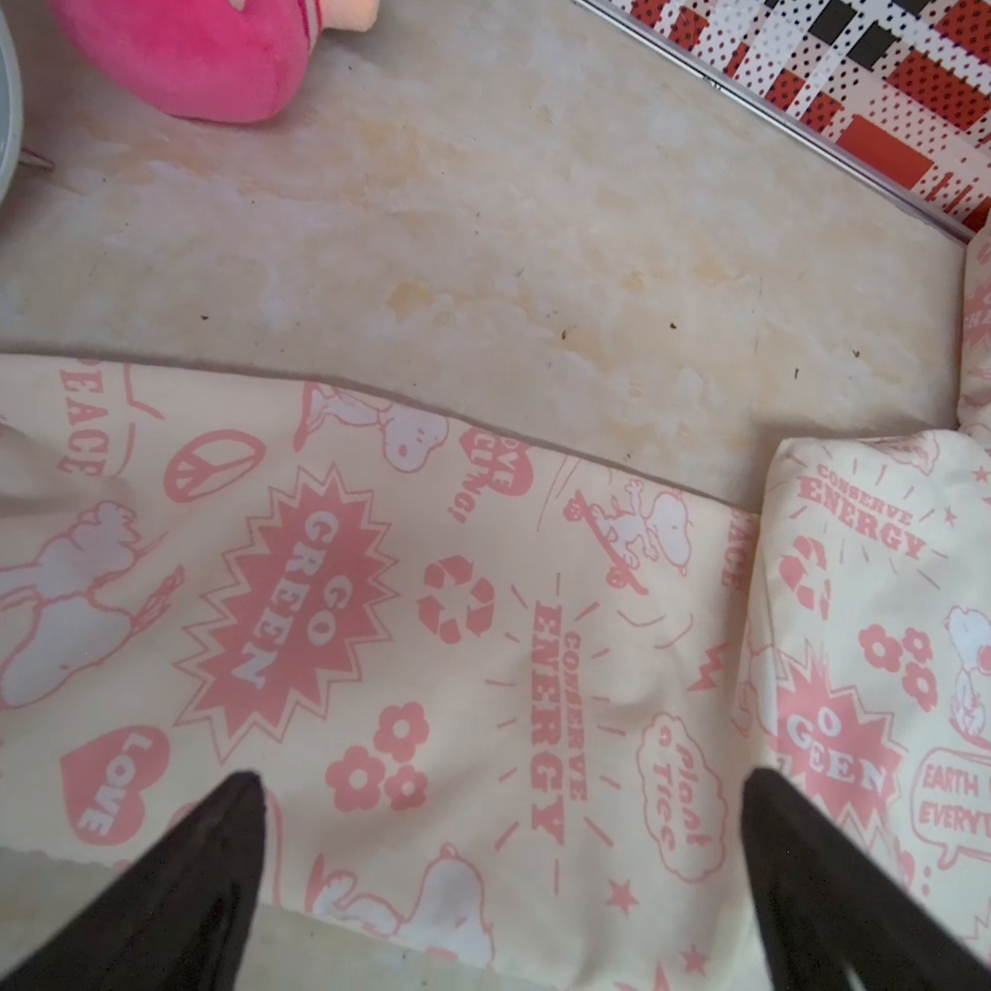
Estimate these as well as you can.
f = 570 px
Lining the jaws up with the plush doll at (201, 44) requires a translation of 10.4 cm to the left and 12.6 cm up.
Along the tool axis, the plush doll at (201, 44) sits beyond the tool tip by 17.9 cm.
